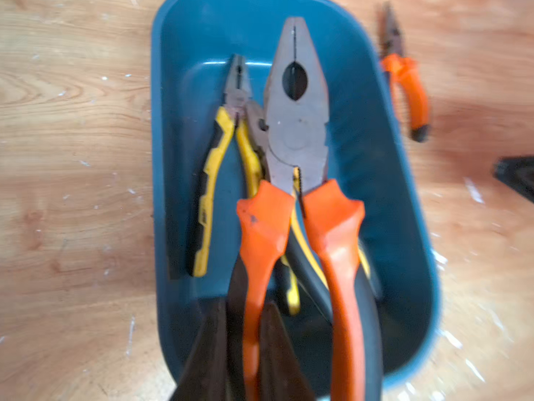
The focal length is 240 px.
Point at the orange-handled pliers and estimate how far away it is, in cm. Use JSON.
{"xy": [291, 138], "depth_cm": 9.9}
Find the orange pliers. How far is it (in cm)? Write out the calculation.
Position in the image: (399, 67)
Edges: (382, 14), (424, 141)
Apparent span = √((424 - 382)² + (141 - 14)²) = 134 px
Actual span ≈ 15.1 cm
Depth = focal length × actual span / apparent span = 240 × 15.1 / 134 = 27.0 cm
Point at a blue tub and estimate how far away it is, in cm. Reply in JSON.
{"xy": [216, 20], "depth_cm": 18.8}
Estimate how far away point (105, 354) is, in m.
0.157
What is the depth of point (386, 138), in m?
0.176
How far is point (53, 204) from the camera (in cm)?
17.2
